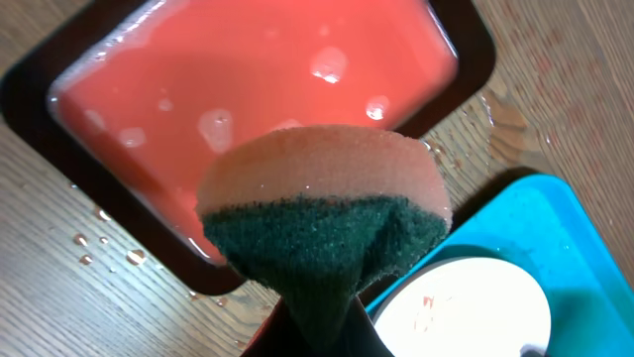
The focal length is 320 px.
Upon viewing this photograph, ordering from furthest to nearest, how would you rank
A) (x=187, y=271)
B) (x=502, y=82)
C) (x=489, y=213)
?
(x=489, y=213) → (x=502, y=82) → (x=187, y=271)

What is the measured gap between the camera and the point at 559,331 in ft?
1.123

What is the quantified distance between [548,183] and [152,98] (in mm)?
331

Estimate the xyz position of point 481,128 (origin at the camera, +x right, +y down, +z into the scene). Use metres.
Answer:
(0.141, -0.044, 0.276)

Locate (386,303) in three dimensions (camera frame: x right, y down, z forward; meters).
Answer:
(0.061, 0.111, 0.287)

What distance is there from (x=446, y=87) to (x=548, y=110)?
0.108 m

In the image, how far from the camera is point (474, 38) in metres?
0.226

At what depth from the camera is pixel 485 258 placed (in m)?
0.297

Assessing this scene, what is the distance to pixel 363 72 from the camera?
24.2 cm

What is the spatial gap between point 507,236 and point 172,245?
29.4 centimetres

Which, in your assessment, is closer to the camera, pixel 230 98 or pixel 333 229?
pixel 333 229

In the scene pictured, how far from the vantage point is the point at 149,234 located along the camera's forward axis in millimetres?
220

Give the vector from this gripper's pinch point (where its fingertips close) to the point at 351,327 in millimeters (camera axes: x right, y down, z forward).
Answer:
(7, -4, -32)

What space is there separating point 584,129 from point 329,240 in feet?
1.112

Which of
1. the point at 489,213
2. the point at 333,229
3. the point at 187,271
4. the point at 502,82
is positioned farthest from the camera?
the point at 489,213

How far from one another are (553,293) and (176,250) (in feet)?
1.200

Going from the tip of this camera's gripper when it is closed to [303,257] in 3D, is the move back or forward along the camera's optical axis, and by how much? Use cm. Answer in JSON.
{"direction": "back", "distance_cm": 3.0}

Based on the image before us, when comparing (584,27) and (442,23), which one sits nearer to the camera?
(442,23)

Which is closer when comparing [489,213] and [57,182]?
[57,182]

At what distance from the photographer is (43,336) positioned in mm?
254

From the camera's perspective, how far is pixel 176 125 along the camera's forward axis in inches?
9.03

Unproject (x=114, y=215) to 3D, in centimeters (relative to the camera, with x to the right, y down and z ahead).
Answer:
(-13.1, 2.3, 20.5)

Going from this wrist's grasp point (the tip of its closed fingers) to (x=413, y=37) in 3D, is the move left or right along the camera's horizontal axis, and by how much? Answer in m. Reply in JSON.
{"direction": "right", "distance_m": 0.073}

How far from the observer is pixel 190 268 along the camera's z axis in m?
0.235

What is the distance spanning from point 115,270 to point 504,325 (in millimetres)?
363

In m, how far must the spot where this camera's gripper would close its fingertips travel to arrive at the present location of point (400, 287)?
0.215

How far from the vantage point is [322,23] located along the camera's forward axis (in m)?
0.229
